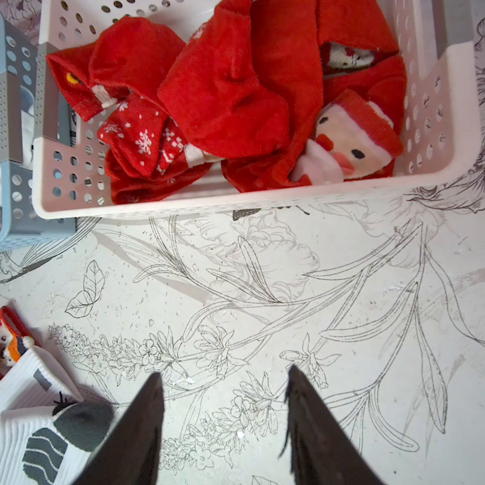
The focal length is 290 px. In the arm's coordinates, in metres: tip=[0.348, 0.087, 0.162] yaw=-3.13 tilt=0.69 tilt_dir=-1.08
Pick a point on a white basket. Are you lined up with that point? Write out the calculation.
White basket: at (84, 2)
Where the gripper would land if it went straight down: (291, 318)
Offset right in the picture ≈ -0.177 m
Offset up in the picture ≈ 0.269 m
Picture right, in the arm's axes = (cos(yaw), sin(yaw)) = (cos(-3.13), sin(-3.13)) = (-1.000, -0.012)
Picture up, in the arm's axes = (-sin(yaw), cos(yaw)) = (0.012, -1.000)
Move = offset right · picture right + offset up · picture up = -0.177 · (-1.000, -0.012) + 0.269 · (0.012, -1.000) = (0.180, -0.267) m
Target = tip + move = (0.348, 0.087) + (0.180, -0.267) = (0.528, -0.180) m
Length of the move = √(0.180² + (-0.267)²) = 0.322 m
Lined up (within 0.02 m)? 0.322 ≥ 0.02, so no
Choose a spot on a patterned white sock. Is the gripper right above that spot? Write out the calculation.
Patterned white sock: at (35, 384)
Where the gripper would land if it went straight down: (291, 318)
Offset right in the picture ≈ -0.266 m
Offset up in the picture ≈ -0.077 m
Picture right, in the arm's axes = (cos(yaw), sin(yaw)) = (cos(-3.13), sin(-3.13)) = (-1.000, -0.012)
Picture up, in the arm's axes = (-sin(yaw), cos(yaw)) = (0.012, -1.000)
Move = offset right · picture right + offset up · picture up = -0.266 · (-1.000, -0.012) + (-0.077) · (0.012, -1.000) = (0.265, 0.080) m
Target = tip + move = (0.348, 0.087) + (0.265, 0.080) = (0.613, 0.167) m
Length of the move = √(0.265² + 0.080²) = 0.277 m
Lined up (within 0.02 m)? 0.277 ≥ 0.02, so no
